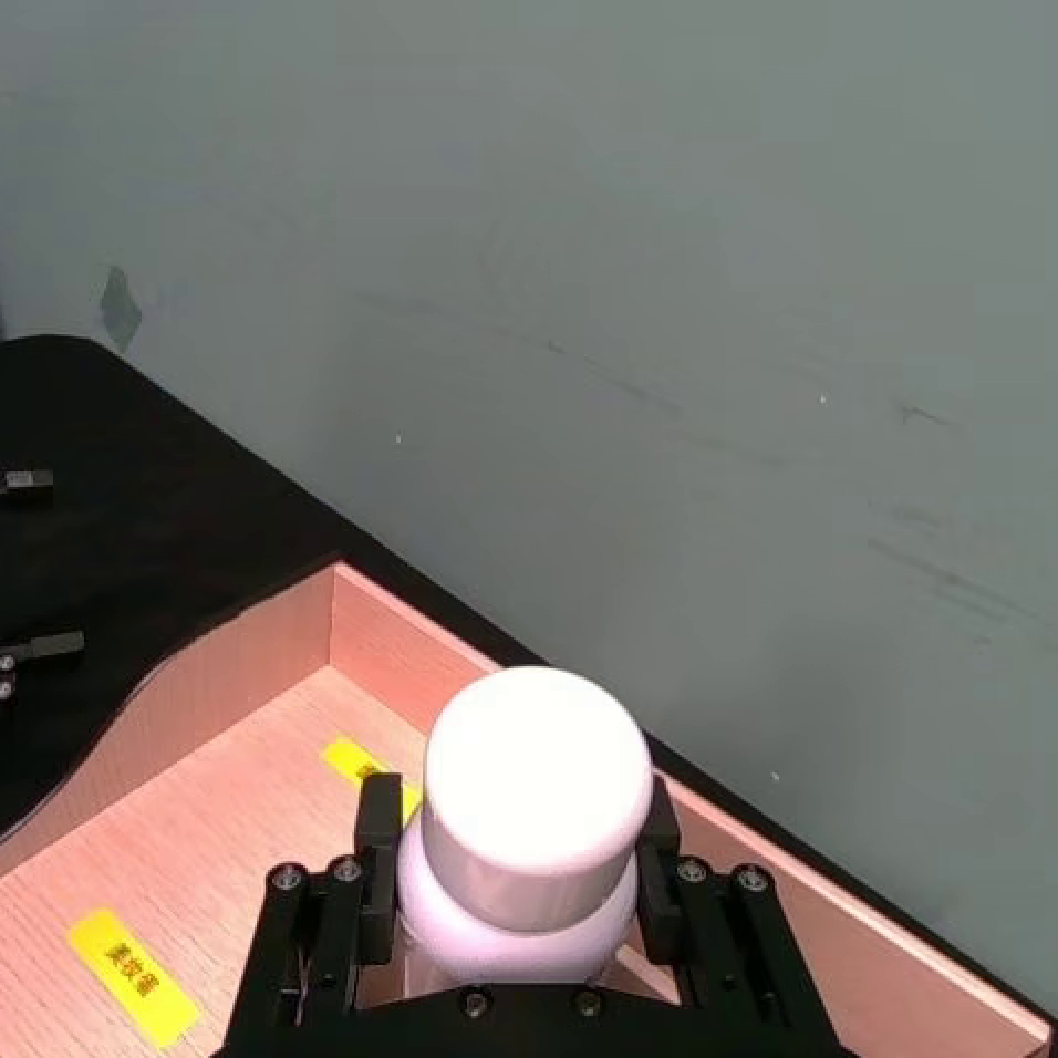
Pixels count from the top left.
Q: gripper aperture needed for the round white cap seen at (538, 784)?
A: ~3.2 cm
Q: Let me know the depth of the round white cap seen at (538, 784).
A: ~12.4 cm
